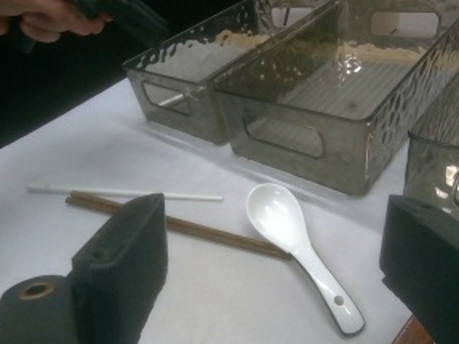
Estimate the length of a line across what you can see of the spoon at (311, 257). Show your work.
Real size ≈ 12.8 cm
Opposite edges: (254, 188), (362, 317)
Apparent size = sqrt((362 - 254)^2 + (317 - 188)^2) = 168 px
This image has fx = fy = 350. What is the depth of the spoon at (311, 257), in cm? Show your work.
Distance from the camera = focal length * real size / apparent size = 350 * 12.8 / 168 = 26.7 cm
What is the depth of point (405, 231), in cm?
8.6
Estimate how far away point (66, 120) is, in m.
0.52
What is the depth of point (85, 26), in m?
0.33
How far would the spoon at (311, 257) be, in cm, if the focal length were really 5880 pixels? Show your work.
Distance from the camera = focal length * real size / apparent size = 5880 * 12.8 / 168 = 448.0 cm
